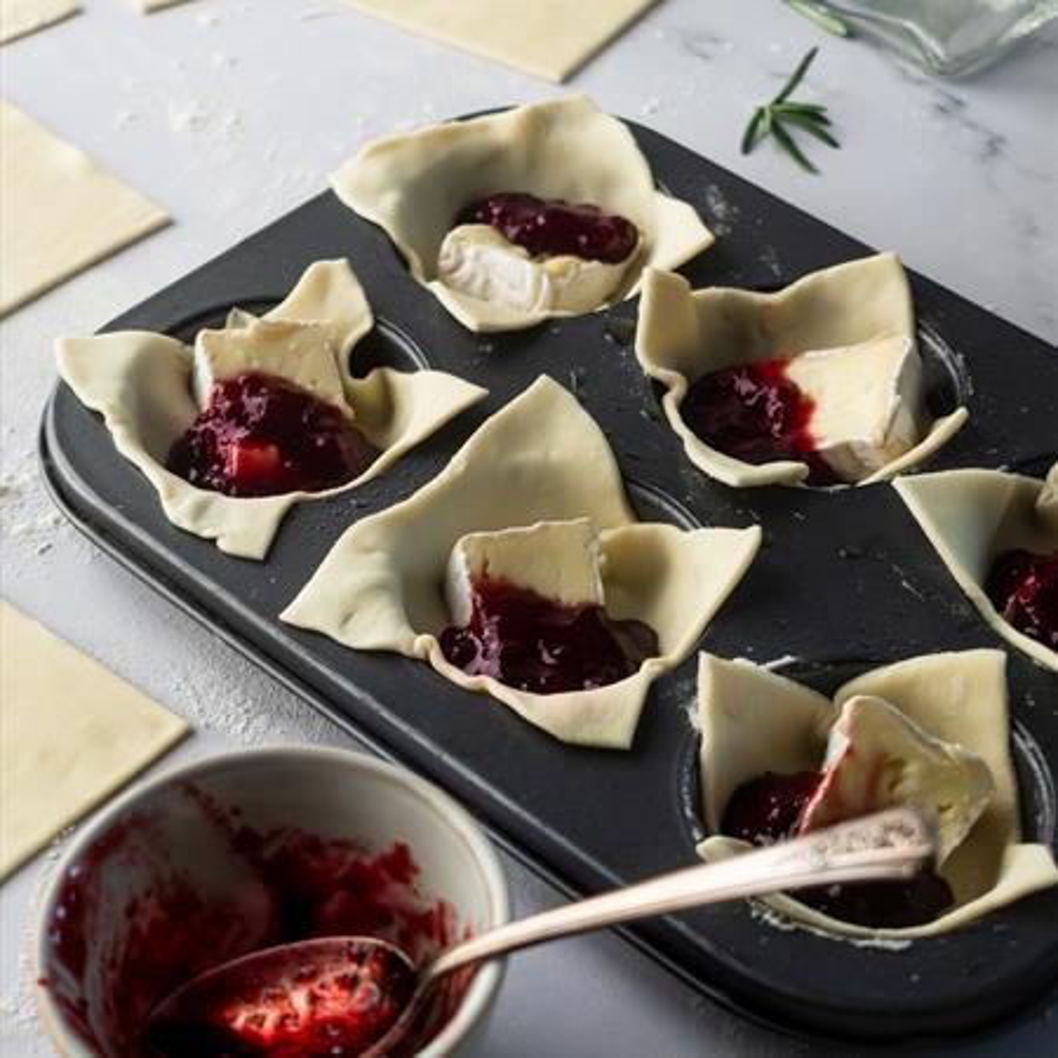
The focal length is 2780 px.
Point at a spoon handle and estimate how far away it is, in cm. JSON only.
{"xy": [725, 882], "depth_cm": 48.4}
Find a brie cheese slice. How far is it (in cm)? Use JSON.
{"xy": [896, 772], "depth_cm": 57.2}
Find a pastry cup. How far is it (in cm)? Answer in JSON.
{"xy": [523, 494], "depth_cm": 65.3}
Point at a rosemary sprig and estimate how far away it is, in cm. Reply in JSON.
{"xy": [791, 118], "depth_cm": 83.1}
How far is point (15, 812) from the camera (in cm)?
60.6
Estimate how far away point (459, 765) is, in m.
0.584
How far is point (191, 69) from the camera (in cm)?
84.3
